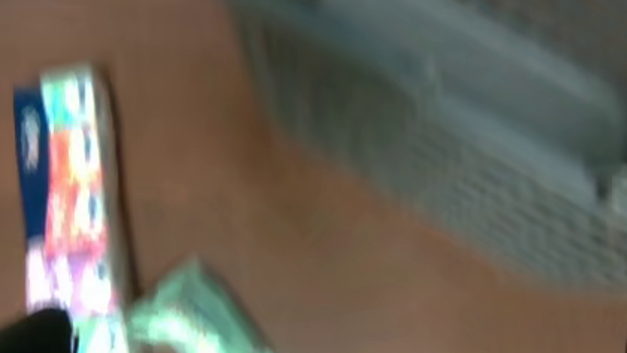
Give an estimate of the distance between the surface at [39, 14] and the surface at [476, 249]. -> approximately 527 millimeters
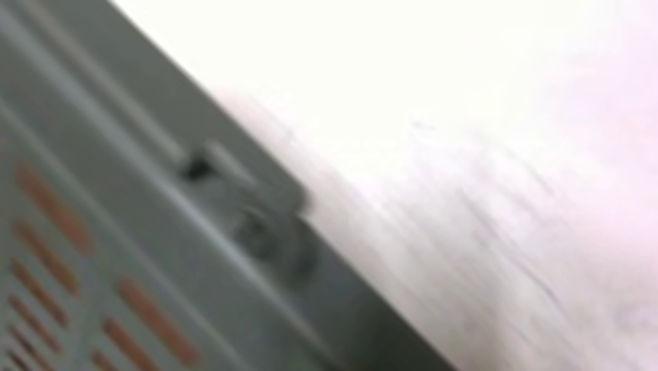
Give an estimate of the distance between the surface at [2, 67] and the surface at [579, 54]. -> approximately 235 millimeters
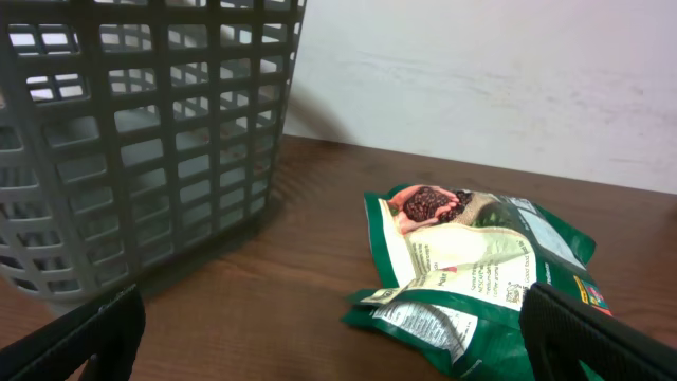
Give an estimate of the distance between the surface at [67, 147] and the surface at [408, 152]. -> approximately 523 millimeters
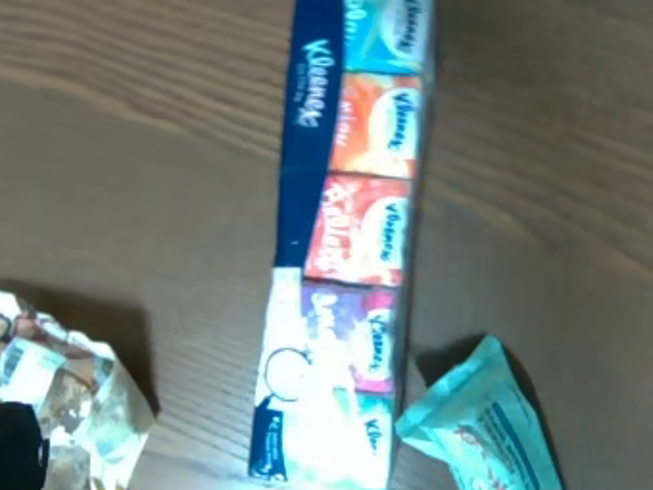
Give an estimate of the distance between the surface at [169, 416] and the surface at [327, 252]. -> approximately 157 millimeters
